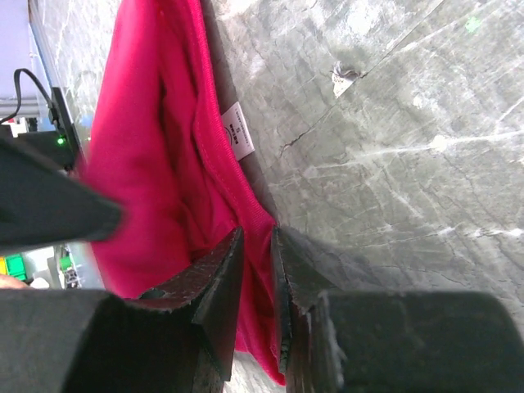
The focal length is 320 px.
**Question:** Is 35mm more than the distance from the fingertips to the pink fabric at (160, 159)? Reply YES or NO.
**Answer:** NO

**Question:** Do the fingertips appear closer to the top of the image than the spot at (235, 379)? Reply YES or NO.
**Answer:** YES

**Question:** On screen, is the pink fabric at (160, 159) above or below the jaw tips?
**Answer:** above

